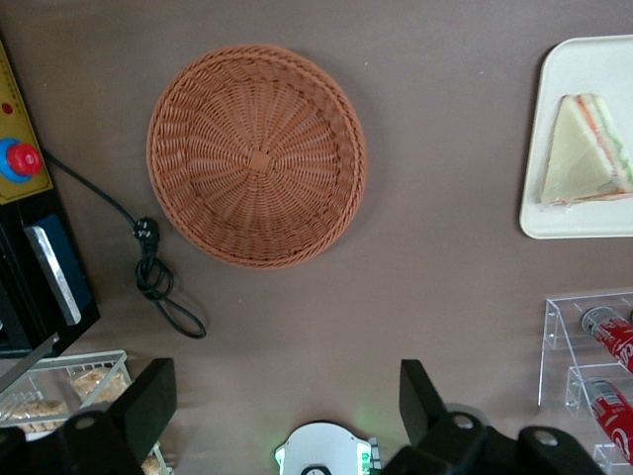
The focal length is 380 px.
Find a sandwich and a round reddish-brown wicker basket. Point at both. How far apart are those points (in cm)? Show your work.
Sandwich: at (589, 167), depth ≈ 46.5 cm
Round reddish-brown wicker basket: at (258, 153), depth ≈ 53.5 cm
Difference across the image ≈ 41.6 cm
Depth difference = 53.5 − 46.5 = 7.0 cm
Total distance = √(difference across the image² + depth difference²) = √(41.6² + 7.0²) = 42.2 cm
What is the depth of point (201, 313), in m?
0.655
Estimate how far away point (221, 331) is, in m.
0.667
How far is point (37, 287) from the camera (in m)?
0.522
